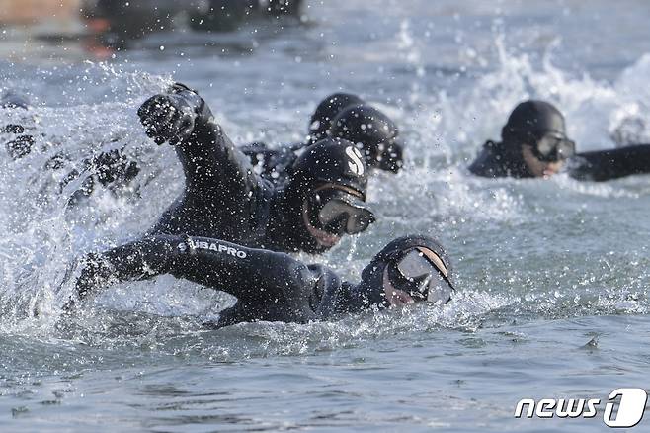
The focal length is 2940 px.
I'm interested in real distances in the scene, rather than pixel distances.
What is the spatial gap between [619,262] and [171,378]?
6276 millimetres

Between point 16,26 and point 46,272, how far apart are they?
29281mm

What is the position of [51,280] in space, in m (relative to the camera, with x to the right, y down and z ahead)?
(-1.31, 0.31, 14.09)

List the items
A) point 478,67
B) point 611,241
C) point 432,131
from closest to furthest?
point 611,241 → point 432,131 → point 478,67

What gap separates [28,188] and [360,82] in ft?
59.0

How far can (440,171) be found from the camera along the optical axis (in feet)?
81.3

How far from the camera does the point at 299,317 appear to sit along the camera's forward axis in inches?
546

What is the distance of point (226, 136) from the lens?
15289 millimetres

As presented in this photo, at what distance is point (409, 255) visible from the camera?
13.8 metres

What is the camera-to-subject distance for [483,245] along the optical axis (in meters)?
19.7

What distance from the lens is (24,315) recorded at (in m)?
14.2

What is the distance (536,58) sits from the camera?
38656mm

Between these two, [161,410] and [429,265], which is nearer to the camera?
[161,410]

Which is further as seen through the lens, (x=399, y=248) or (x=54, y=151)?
(x=54, y=151)

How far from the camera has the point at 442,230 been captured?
806 inches

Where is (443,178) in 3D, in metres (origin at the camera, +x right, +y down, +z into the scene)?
(0.95, -0.31, 23.80)

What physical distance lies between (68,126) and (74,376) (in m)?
3.99

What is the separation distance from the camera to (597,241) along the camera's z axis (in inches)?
789

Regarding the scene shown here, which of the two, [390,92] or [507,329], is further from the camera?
[390,92]

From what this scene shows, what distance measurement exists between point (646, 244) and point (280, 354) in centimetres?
654

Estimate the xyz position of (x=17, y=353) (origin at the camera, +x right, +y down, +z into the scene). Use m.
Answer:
(-1.41, 0.63, 13.50)

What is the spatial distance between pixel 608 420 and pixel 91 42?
1086 inches

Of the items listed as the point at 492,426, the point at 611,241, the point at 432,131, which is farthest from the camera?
the point at 432,131
